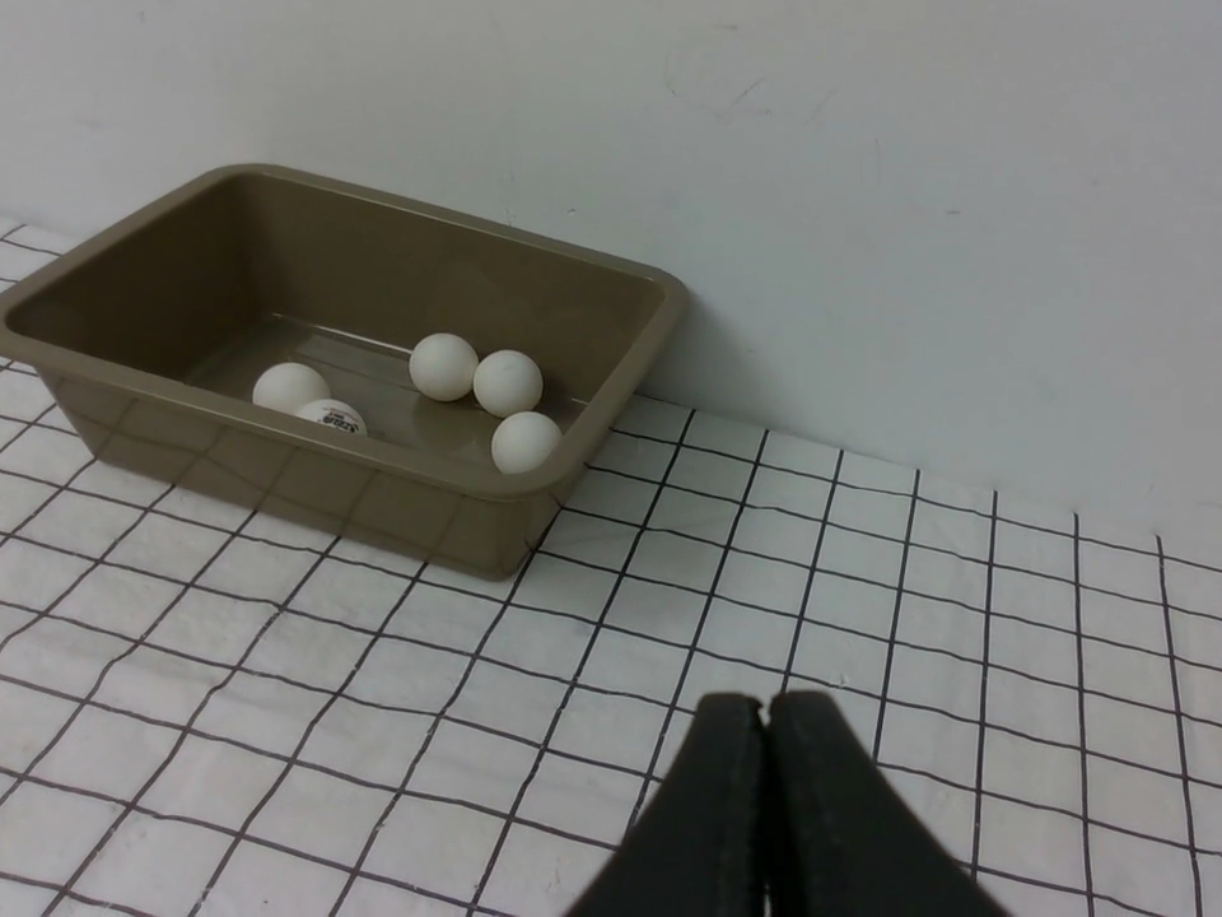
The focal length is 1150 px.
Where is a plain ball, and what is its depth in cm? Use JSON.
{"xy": [444, 358], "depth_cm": 68.4}
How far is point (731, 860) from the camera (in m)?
0.084
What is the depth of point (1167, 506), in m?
0.681
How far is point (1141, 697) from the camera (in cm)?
58.5
